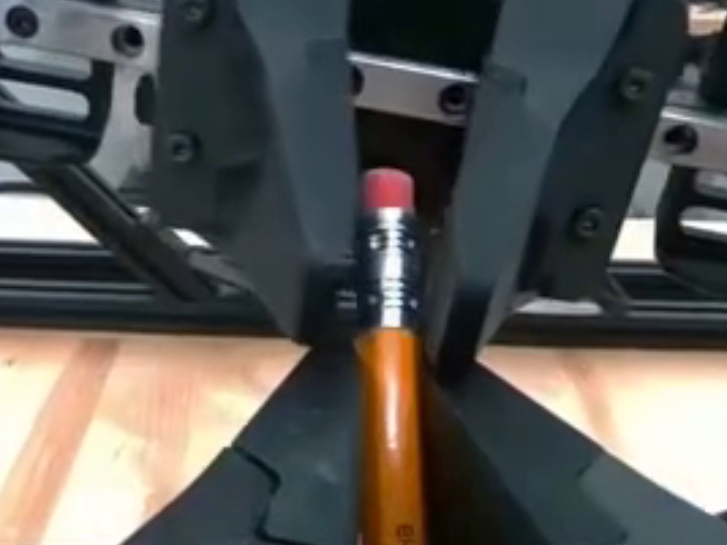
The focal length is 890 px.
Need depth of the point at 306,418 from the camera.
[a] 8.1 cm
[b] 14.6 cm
[a]
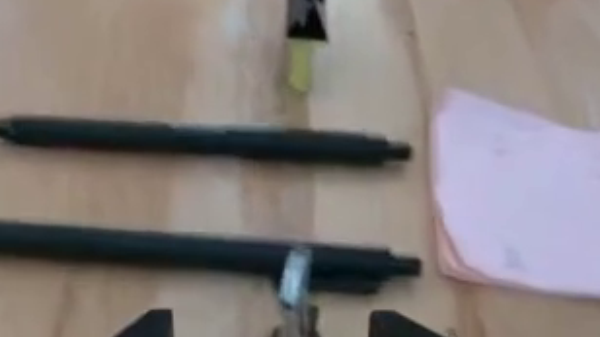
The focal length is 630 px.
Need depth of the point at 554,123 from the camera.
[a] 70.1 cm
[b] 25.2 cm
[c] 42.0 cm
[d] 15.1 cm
[b]
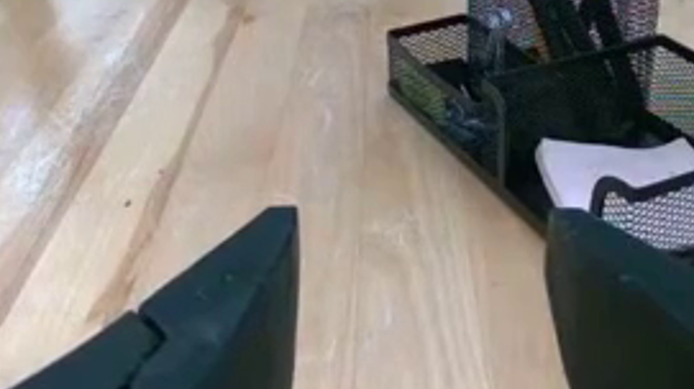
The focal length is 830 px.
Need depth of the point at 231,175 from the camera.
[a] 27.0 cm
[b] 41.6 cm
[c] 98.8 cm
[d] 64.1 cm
[b]
